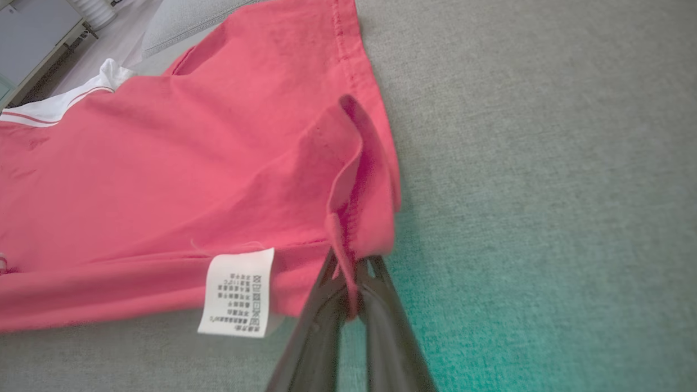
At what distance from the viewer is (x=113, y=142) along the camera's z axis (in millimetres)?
220

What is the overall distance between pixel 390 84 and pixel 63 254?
0.770 ft

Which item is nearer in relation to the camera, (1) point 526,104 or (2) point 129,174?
(1) point 526,104

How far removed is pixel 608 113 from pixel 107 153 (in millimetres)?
322

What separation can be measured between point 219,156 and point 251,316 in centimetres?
11.1

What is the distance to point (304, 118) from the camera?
165mm

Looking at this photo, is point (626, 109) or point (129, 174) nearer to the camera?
point (626, 109)

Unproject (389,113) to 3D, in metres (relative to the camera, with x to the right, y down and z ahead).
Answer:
(0.023, -0.046, 0.160)

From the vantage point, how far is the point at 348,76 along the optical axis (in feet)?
0.581

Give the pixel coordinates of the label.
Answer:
(237, 299)

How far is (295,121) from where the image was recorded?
0.166m

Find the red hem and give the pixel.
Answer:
(355, 221)

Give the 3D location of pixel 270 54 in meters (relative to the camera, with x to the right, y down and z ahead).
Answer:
(-0.055, -0.100, 0.204)

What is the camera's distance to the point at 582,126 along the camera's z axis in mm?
126

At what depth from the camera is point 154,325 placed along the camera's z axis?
0.142m

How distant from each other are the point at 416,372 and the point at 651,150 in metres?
0.141

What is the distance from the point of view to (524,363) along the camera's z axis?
9.2 cm

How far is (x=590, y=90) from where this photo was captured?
0.441ft

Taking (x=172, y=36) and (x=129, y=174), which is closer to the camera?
(x=129, y=174)
